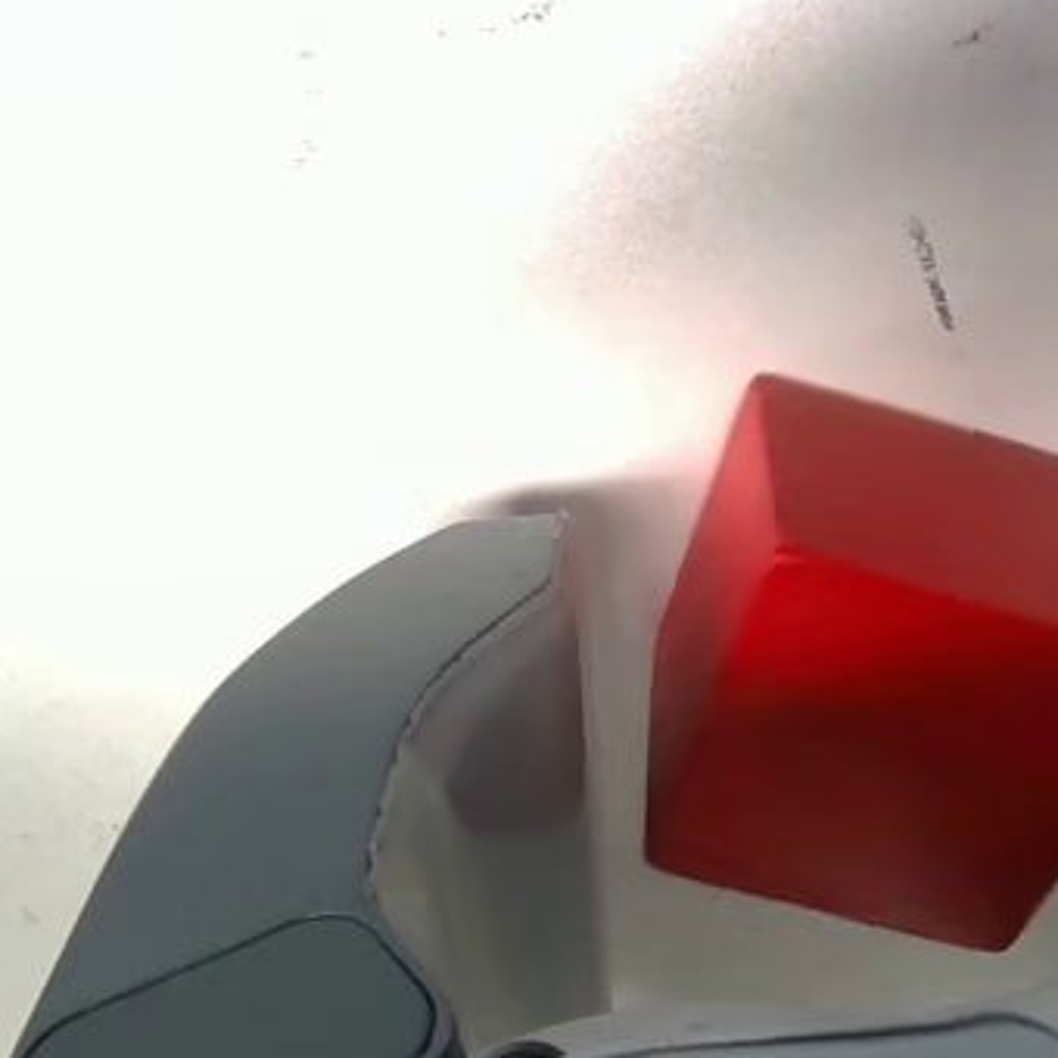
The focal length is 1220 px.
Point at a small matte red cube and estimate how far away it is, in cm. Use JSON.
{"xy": [910, 661], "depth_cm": 10.2}
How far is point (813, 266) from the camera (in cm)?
12.7
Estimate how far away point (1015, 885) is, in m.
0.112
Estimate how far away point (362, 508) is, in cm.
14.8
